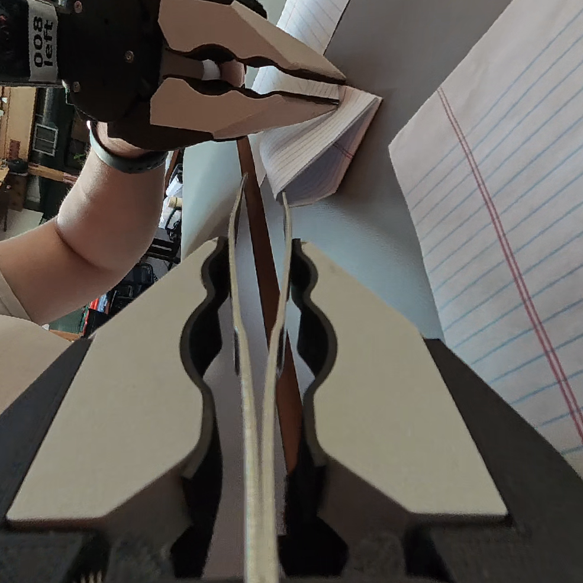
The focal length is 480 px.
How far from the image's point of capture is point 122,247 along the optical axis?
45.6cm

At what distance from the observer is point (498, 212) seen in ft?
0.418

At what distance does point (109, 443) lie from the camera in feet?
0.238

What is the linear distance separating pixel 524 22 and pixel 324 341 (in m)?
0.106

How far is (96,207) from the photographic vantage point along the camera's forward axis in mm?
413

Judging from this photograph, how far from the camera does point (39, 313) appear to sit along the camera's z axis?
0.477 meters

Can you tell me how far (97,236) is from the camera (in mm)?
440

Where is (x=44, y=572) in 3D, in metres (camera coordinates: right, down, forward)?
(-0.030, 0.034, 0.056)

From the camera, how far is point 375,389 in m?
0.084

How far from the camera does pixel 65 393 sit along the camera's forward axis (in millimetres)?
80

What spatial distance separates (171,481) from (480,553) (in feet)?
0.137

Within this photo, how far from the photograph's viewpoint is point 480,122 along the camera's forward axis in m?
0.141

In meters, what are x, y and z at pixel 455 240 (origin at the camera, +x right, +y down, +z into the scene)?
(0.045, -0.015, 0.138)

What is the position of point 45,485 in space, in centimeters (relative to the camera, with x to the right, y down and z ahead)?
(-3.5, 2.8, 6.6)
